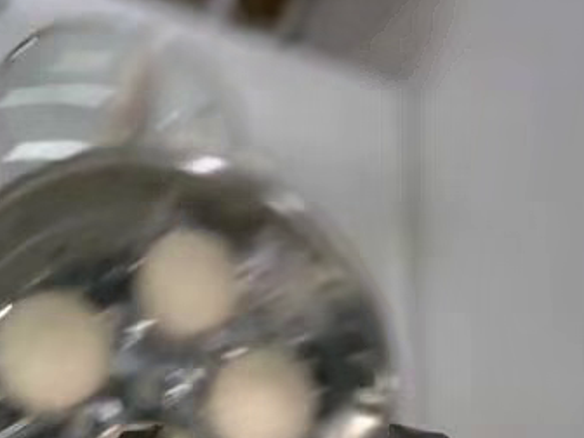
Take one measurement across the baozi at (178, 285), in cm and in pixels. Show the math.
Actual size ≈ 7.1 cm
Endpoints: (141, 306), (231, 257)
Apparent size = √((231 − 141)² + (306 − 257)²) = 102 px
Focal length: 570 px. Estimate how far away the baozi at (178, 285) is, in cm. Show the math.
Depth = focal length × actual size / apparent size = 570 × 7.1 / 102 = 39.7 cm
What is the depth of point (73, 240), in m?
0.41
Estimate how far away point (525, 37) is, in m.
0.58
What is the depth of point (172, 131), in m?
0.69
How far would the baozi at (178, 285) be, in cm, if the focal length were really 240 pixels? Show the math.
Depth = focal length × actual size / apparent size = 240 × 7.1 / 102 = 16.7 cm
